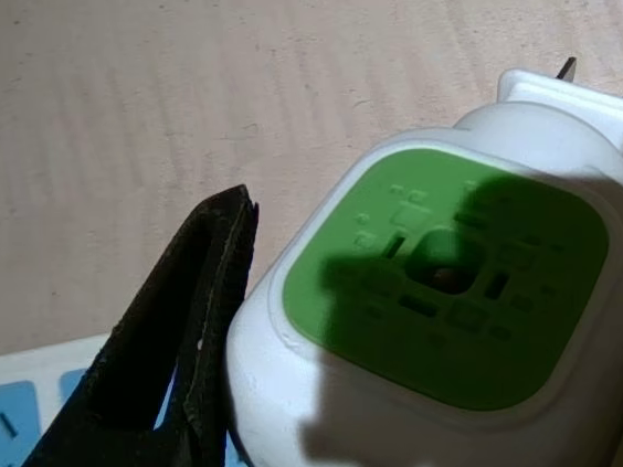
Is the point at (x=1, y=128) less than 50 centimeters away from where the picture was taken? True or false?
True.

